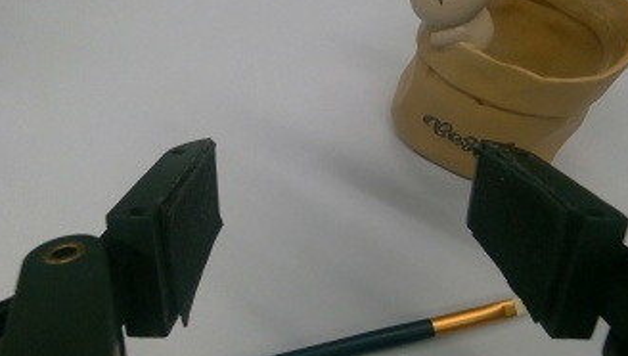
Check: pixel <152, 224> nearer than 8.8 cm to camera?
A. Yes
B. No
A.

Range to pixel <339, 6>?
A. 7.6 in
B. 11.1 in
B.

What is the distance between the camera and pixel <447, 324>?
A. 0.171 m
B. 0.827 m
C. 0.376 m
A.

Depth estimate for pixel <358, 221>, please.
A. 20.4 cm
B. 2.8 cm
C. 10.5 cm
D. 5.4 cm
A.

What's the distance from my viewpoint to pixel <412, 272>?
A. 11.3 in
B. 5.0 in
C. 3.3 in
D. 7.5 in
D.

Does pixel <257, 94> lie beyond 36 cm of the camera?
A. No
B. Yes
A.

